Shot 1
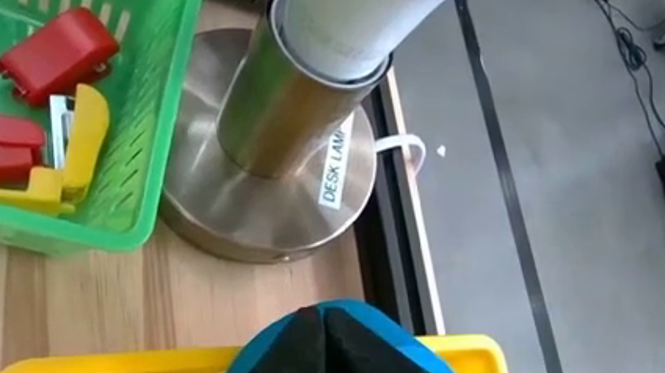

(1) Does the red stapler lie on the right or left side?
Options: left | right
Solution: left
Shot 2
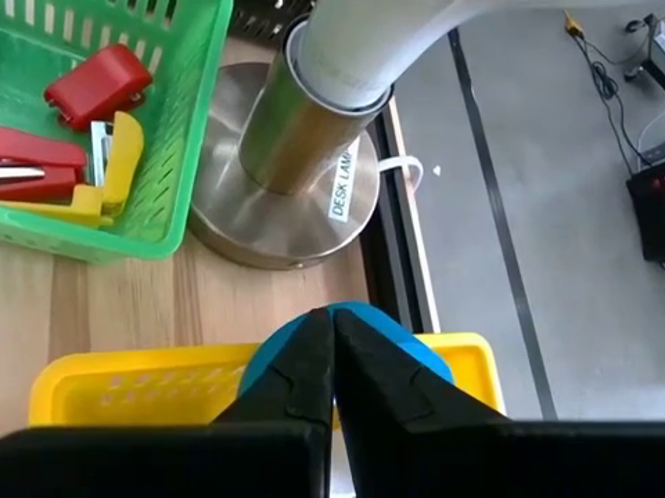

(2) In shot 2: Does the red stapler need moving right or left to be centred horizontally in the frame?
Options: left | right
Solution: right
